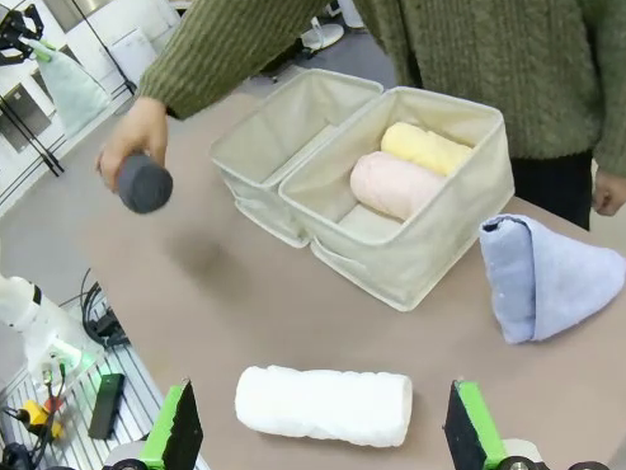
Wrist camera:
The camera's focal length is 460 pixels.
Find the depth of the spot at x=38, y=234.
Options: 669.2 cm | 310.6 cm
310.6 cm

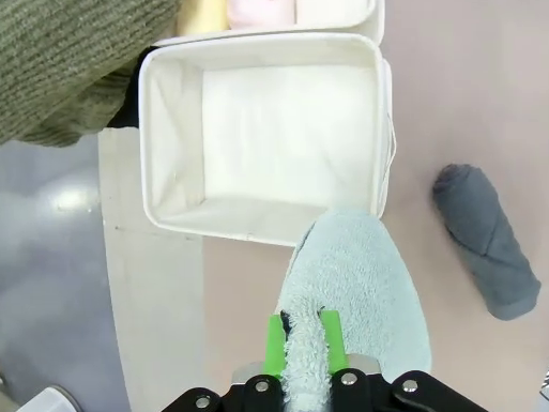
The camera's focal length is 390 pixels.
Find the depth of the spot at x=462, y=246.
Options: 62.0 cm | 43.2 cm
43.2 cm

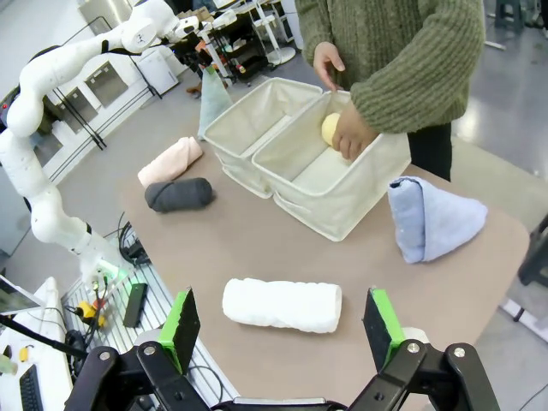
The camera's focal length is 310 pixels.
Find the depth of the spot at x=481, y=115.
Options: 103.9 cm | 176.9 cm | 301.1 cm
176.9 cm

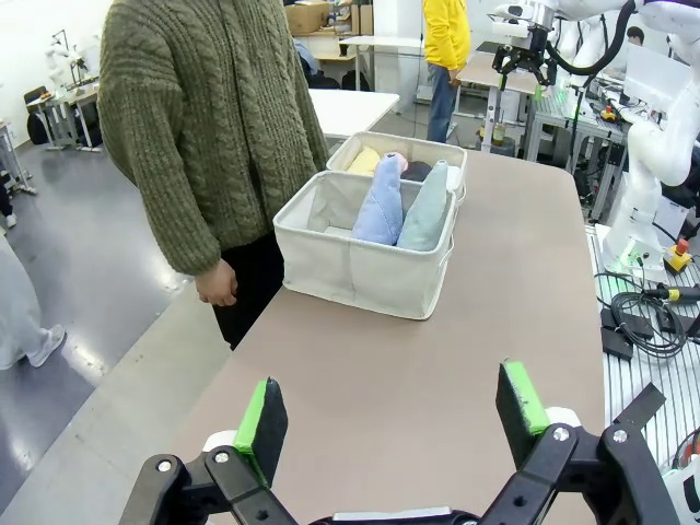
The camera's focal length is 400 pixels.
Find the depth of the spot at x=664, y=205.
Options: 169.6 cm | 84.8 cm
169.6 cm

